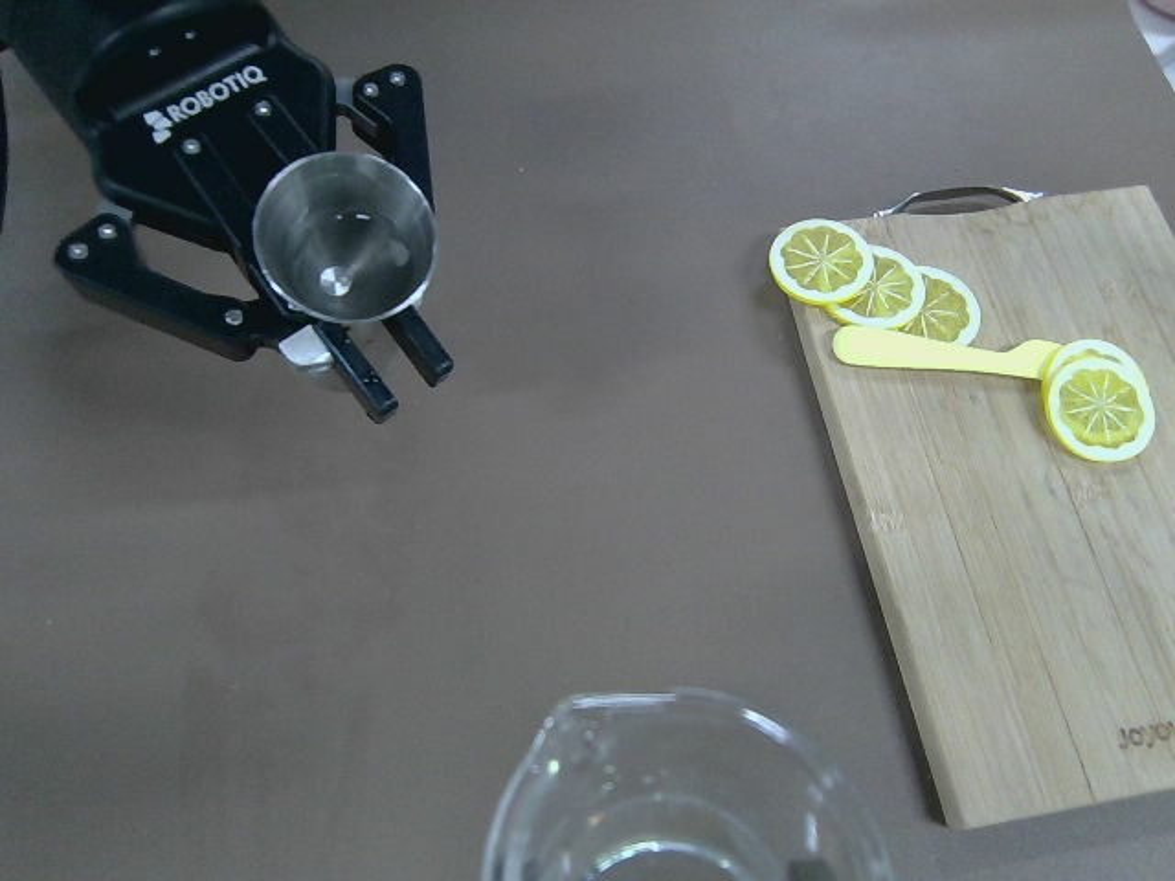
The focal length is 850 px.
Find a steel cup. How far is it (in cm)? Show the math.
Pixel: (346, 232)
Endpoints: (252, 237), (436, 237)
Apparent size = 436 − 252 = 184 px
Actual size ≈ 5.0 cm
Depth = focal length × actual size ÷ apparent size = 850 × 5.0 ÷ 184 = 23.1 cm
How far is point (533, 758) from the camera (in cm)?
39.3
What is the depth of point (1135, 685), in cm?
40.2
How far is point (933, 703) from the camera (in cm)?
39.5
